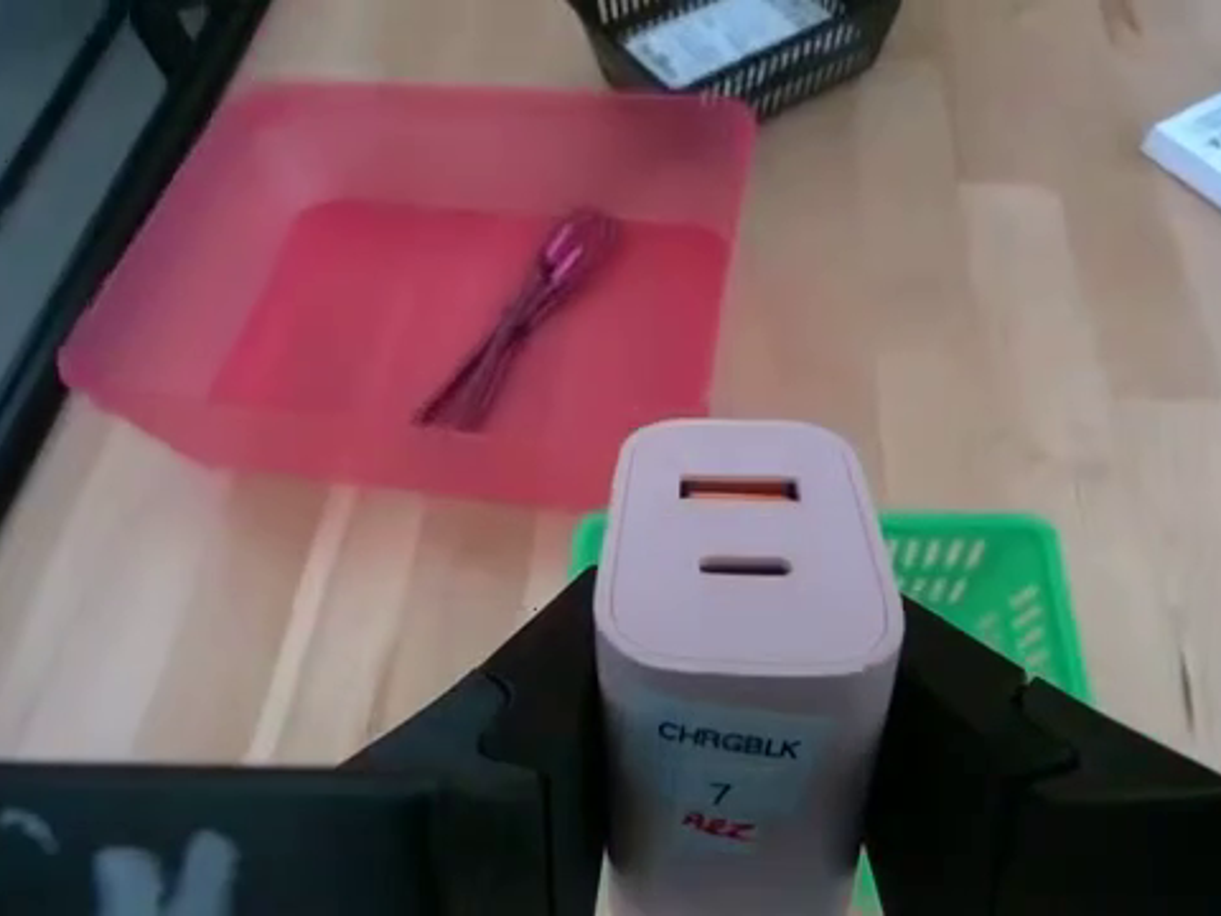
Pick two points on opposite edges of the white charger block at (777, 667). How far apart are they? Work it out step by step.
True size ≈ 2.5 cm
Opposite edges: (599, 667), (894, 667)
Size in the image = 894 - 599 = 295 px
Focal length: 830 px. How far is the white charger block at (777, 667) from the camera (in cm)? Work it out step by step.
Depth = focal length · true size / size in the image = 830 · 2.5 / 295 = 7.0 cm
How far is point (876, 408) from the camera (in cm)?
35.2
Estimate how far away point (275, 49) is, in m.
0.53
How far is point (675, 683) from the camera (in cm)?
6.9
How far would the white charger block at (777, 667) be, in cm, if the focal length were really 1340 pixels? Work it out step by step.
Depth = focal length · true size / size in the image = 1340 · 2.5 / 295 = 11.4 cm
